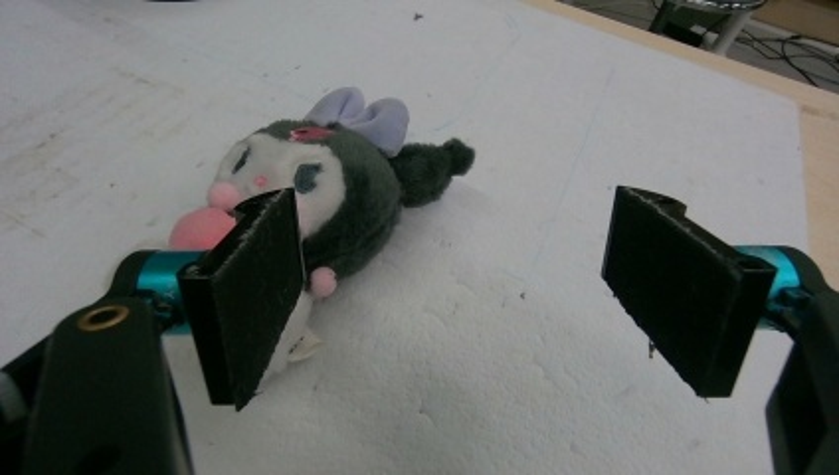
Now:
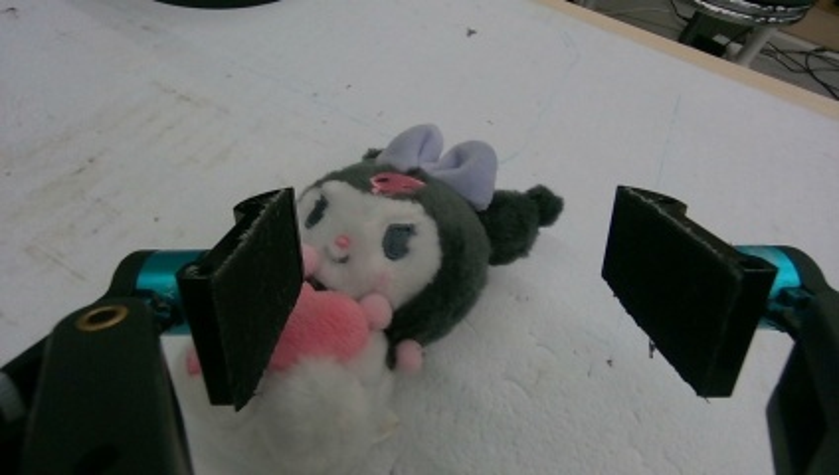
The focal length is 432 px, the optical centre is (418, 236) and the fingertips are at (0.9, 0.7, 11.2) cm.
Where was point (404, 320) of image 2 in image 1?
[315, 247]
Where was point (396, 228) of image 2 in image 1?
[306, 167]
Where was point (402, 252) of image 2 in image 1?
[311, 186]
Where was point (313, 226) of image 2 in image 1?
[237, 171]
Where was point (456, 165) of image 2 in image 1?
[369, 118]
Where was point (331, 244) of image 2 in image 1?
[251, 183]
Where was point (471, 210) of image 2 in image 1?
[381, 156]
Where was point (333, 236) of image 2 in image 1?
[253, 177]
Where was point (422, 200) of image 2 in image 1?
[330, 144]
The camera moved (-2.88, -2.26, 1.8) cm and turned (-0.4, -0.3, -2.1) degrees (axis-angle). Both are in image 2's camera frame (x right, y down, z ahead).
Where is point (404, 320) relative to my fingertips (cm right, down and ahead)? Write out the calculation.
Same point in image 1: (315, 247)
Lens distortion: small
Without the rotation = (315, 247) rotated by (0.4, 0.3, 2.1) degrees = (317, 240)
Shift in x = 317 - 404 = -87 px
Pixels from centre = 317 - 418 = -101 px
Depth = (focal length * move right - pixels from centre * move ahead) / shift = (432 * (-2.88) - (-101) * 1.8) / (-87) = (-1244.16 - (-181.8)) / (-87) = -1062.36 / (-87) = 12.2 cm
Right of the camera = (x - centre x) * depth / focal length = (404 - 418) * 12.2 / 432 = -0.4 cm
Down from the camera = (y - centre y) * depth / focal length = (320 - 236) * 12.2 / 432 = 2.4 cm
Offset = (right, down, depth) - fingertips = (-0.4, 2.4, 12.2) - (0.9, 0.7, 11.2) = (-1.3, 1.7, 1.0) cm
Between the fingers? no
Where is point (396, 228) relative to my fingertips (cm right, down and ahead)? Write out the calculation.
Same point in image 1: (306, 167)
Lens distortion: small
Without the rotation = (306, 167) rotated by (0.4, 0.3, 2.1) degrees = (311, 160)
Shift in x = 311 - 396 = -85 px
Pixels from centre = 311 - 418 = -107 px
Depth = (focal length * move right - pixels from centre * move ahead) / shift = (432 * (-2.88) - (-107) * 1.8) / (-85) = (-1244.16 - (-192.6)) / (-85) = -1051.56 / (-85) = 12.4 cm
Right of the camera = (x - centre x) * depth / focal length = (396 - 418) * 12.4 / 432 = -0.6 cm
Down from the camera = (y - centre y) * depth / focal length = (228 - 236) * 12.4 / 432 = -0.2 cm
Offset = (right, down, depth) - fingertips = (-0.6, -0.2, 12.4) - (0.9, 0.7, 11.2) = (-1.5, -0.9, 1.2) cm
Between the fingers? maybe
